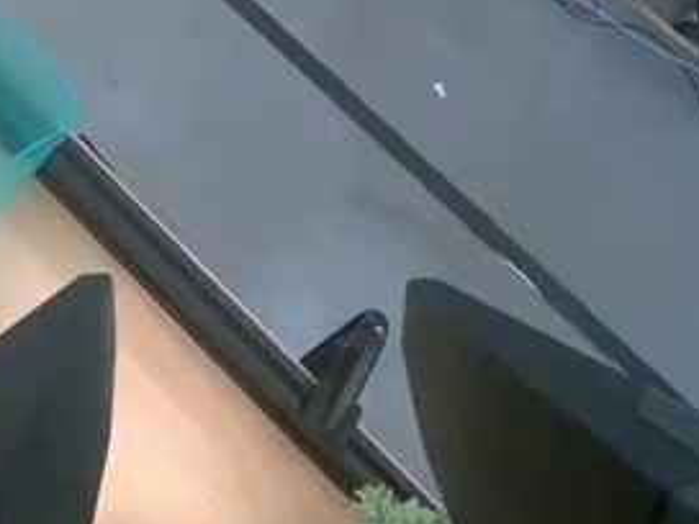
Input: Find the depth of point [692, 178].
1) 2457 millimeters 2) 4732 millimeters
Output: 1) 2457 millimeters
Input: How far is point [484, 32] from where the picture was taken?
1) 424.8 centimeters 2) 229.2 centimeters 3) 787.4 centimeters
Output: 2) 229.2 centimeters
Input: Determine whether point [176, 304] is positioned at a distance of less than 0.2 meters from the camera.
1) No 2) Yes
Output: 1) No
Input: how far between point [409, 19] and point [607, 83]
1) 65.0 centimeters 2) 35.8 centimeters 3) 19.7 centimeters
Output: 1) 65.0 centimeters
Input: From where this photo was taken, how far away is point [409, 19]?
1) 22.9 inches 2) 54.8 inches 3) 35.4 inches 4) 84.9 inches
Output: 4) 84.9 inches
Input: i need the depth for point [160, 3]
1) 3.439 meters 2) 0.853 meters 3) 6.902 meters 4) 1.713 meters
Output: 4) 1.713 meters
